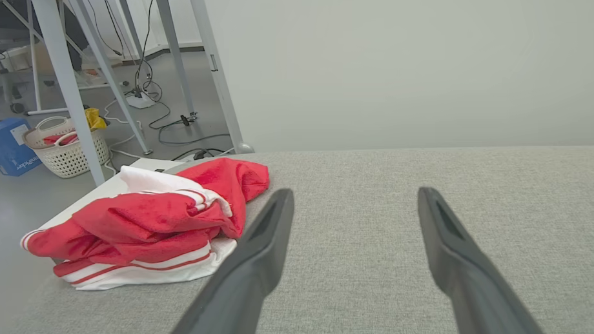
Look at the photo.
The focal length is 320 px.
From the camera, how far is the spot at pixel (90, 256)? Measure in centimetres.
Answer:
approximately 31.0 centimetres
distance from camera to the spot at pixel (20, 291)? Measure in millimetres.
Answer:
approximately 897 millimetres
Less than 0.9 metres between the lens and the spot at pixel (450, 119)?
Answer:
yes
